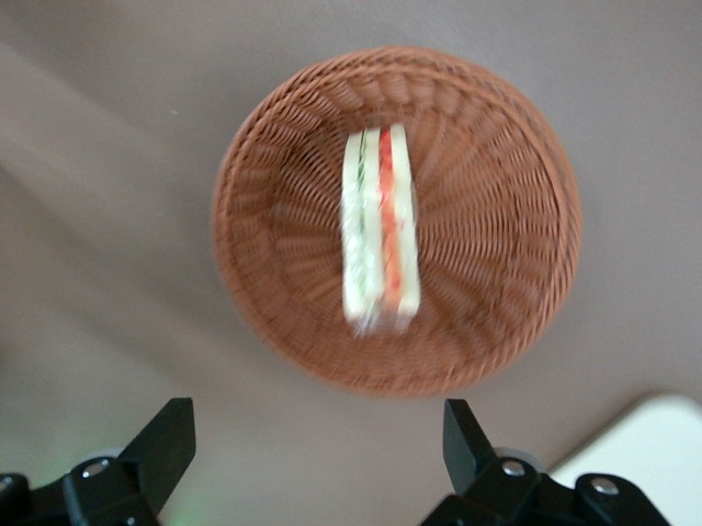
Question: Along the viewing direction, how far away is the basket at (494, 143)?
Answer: ~13.1 in

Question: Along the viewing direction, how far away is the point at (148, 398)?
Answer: ~20.1 in

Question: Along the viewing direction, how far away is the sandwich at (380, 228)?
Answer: ~11.4 in

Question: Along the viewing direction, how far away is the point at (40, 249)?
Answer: ~17.6 in

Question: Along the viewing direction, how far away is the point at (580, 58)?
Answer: ~12.8 in

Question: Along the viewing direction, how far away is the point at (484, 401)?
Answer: ~17.9 in

